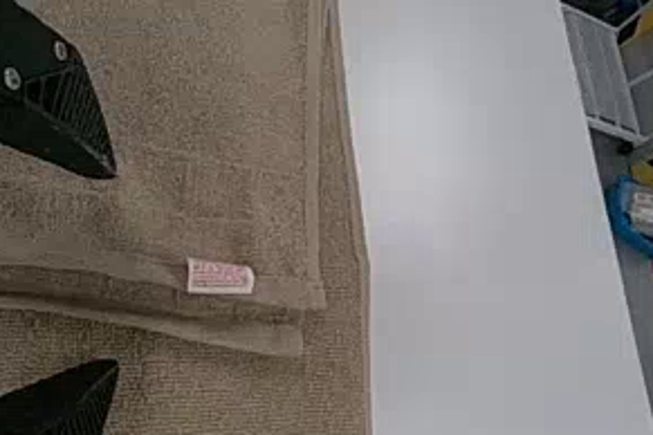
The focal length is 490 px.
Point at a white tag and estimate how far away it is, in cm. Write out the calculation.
Pixel: (221, 276)
Edge pixels: (190, 275), (254, 281)
Size in the image = sqrt((254 - 190)**2 + (281 - 275)**2) = 64 px
Physical size ~ 2.9 cm
Distance = focal length * physical size / size in the image = 490 * 2.9 / 64 = 22.2 cm
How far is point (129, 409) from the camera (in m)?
0.198
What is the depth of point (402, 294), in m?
0.279
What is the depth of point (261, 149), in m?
0.251
